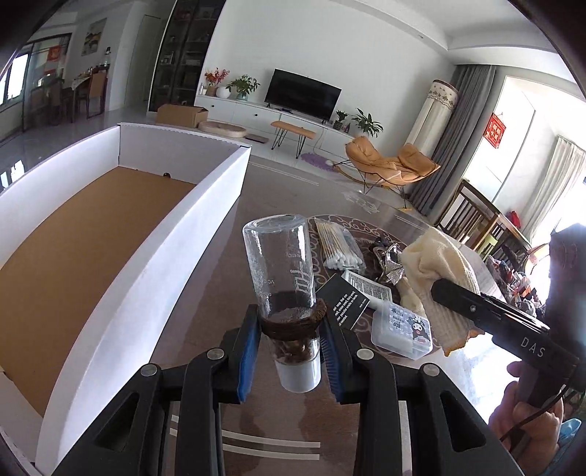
Can you tell how far point <170, 117> is from the camera?
Answer:
81.4 in
Could you estimate how far point <218, 341> is from the camera?
Answer:
7.9 in
which of point <158, 400> and point <123, 103> does the camera see from farther away
Answer:
point <123, 103>
what's the real distance point <218, 341> to point <103, 242>
Answer:
7.7 in
i need the depth for point <268, 309>
Answer:
3.7 in
Does point <239, 111> lie beyond 140 in of the camera? (Y/N)
Answer:
N
Please tell me the depth of point <103, 242> as seen from the camera.
Answer:
8.6 in
